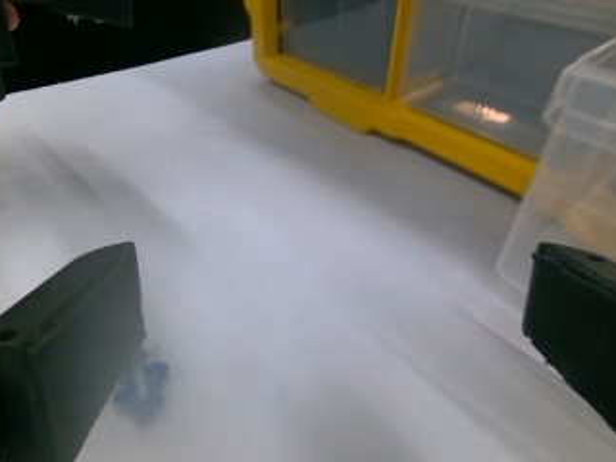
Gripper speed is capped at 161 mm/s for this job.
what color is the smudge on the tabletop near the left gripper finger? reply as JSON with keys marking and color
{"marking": "smudge", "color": "blue"}

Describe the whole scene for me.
Two dark gripper fingers reach in from the left and right edges over a pale tabletop with a small blue smudge. At the top right is a yellow-framed container with clear panels, and a clear plastic box sits at the right edge. The top left corner is mostly dark.

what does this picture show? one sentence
A wrist-camera view of an open gripper over a mostly bare white table, with a yellow-framed clear container and a clear plastic box toward the right.

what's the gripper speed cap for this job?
The gripper speed cap is 161 mm/s.

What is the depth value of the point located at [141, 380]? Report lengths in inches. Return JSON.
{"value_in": 5.8}

